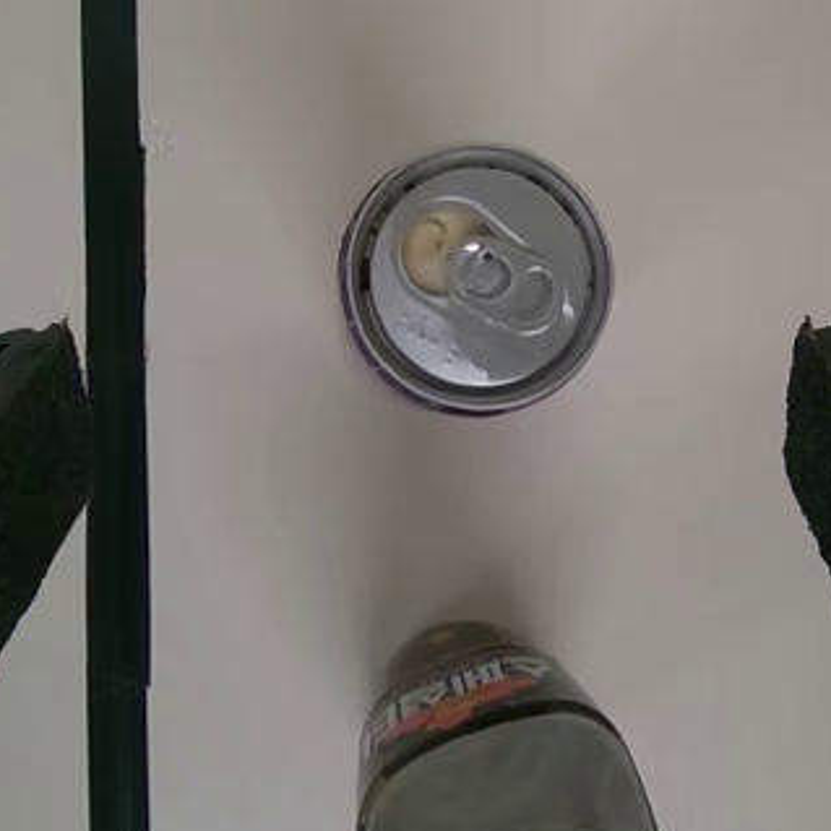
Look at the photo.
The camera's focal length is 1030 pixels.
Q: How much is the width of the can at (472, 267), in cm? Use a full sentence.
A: The true width of the can at (472, 267) is 5.6 cm.
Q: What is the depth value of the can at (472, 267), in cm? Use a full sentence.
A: Along the camera's viewing axis, the can at (472, 267) is 20.8 cm out.
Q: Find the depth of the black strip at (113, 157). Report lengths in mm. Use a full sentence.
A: The depth of the black strip at (113, 157) is 344 mm.
